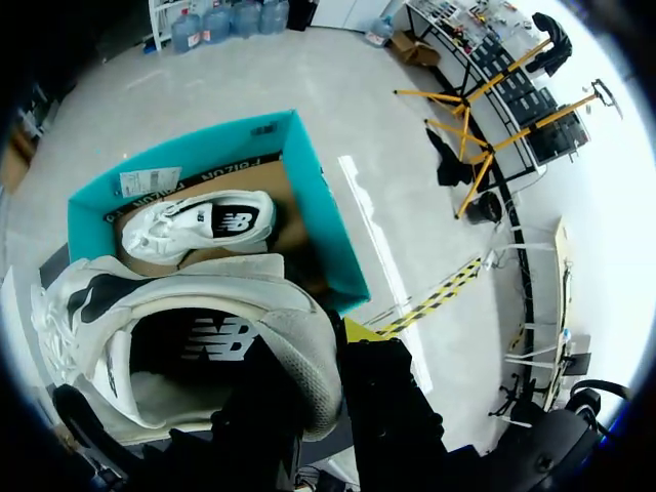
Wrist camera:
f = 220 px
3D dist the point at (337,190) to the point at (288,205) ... 0.98 m
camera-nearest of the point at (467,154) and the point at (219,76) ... The point at (219,76)
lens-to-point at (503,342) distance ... 1.66 m
